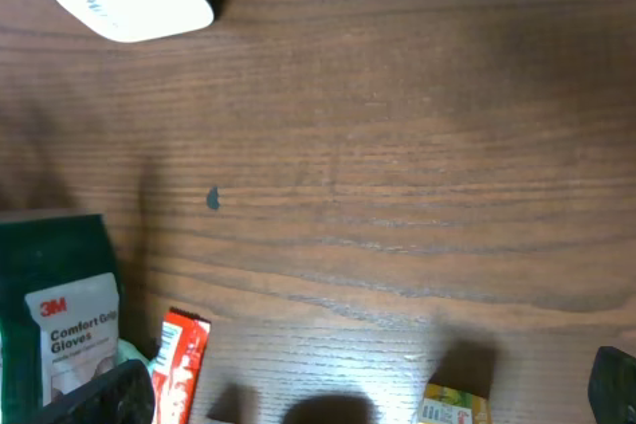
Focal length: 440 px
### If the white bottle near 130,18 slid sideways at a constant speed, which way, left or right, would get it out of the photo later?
right

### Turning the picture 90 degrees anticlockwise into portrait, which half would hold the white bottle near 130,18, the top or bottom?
bottom

